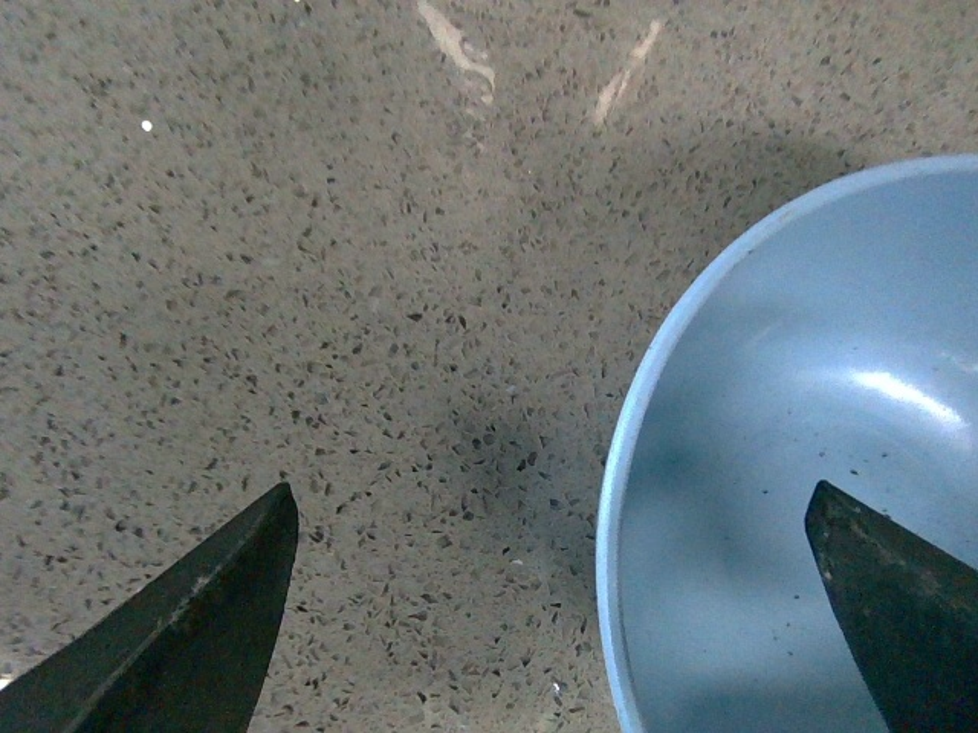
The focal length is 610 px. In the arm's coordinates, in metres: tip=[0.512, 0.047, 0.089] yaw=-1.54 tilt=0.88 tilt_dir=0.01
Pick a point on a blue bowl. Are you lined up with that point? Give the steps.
Blue bowl: pixel (816, 358)
Spot straight below the gripper: (517, 530)
Offset right in the picture ≈ 0.070 m
Offset up in the picture ≈ 0.040 m
Picture right, in the arm's axes = (cos(yaw), sin(yaw)) = (cos(-1.54), sin(-1.54)) = (0.031, -1.000)
Picture up, in the arm's axes = (-sin(yaw), cos(yaw)) = (1.000, 0.031)
Move = offset right × picture right + offset up × picture up = 0.070 × (0.031, -1.000) + 0.040 × (1.000, 0.031) = (0.042, -0.069) m
Goal = tip + move = (0.512, 0.047) + (0.042, -0.069) = (0.554, -0.022) m
Length of the move = √(0.042² + (-0.069)²) = 0.081 m
Lined up (within 0.02 m)? 0.081 ≥ 0.02, so no
